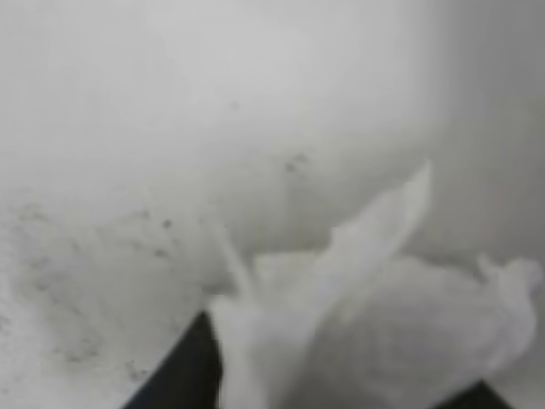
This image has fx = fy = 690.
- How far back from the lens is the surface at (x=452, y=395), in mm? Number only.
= 87
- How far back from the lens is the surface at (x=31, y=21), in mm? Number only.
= 98
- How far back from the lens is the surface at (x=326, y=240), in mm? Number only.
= 112
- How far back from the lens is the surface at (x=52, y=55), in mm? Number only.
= 100
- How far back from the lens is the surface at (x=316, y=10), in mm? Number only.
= 94
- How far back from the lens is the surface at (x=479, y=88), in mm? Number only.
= 97
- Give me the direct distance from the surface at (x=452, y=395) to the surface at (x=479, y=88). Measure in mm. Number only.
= 43
